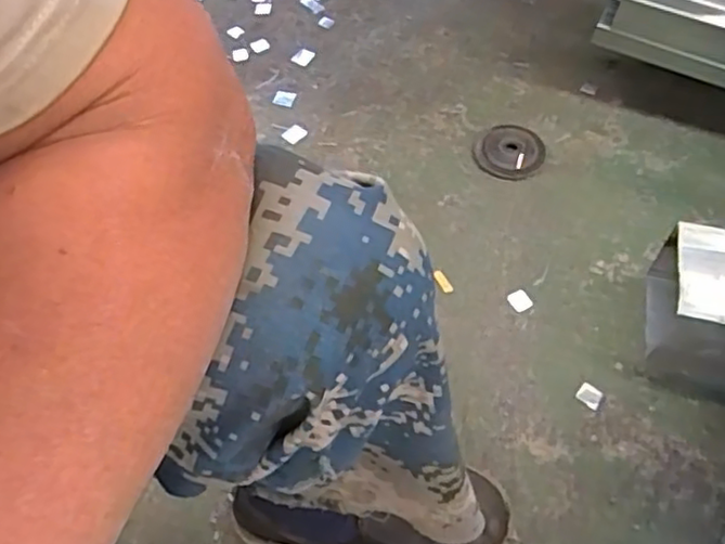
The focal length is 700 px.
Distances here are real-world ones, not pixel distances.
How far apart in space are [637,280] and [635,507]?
25.2 cm

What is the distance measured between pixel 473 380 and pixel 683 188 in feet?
1.211

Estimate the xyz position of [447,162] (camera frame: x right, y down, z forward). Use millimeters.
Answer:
(111, -146, 912)

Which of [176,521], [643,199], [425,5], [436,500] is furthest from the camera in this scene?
[425,5]

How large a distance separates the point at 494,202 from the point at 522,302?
145 millimetres

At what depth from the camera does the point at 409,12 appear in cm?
105.7

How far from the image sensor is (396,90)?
991 millimetres

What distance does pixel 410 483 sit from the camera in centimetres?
46.0

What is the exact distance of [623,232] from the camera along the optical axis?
2.722 feet

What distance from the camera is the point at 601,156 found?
898mm

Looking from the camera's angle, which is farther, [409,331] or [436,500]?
[436,500]

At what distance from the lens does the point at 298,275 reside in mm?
265

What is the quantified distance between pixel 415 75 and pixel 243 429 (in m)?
0.807

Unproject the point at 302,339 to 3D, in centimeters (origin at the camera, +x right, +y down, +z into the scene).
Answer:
(-2.2, 2.5, 26.6)

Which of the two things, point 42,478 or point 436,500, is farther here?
point 436,500

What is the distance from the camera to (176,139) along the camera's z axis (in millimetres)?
217

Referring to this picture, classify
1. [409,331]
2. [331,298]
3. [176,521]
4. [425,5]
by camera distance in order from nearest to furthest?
[331,298] < [409,331] < [176,521] < [425,5]

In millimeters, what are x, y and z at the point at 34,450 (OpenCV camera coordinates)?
(-94, 51, 204)

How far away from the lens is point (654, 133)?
2.983 feet

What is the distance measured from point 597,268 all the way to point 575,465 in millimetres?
233

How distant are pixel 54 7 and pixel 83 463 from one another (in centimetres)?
13.0

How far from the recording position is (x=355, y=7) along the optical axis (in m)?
1.085

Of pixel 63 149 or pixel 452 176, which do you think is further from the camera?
pixel 452 176
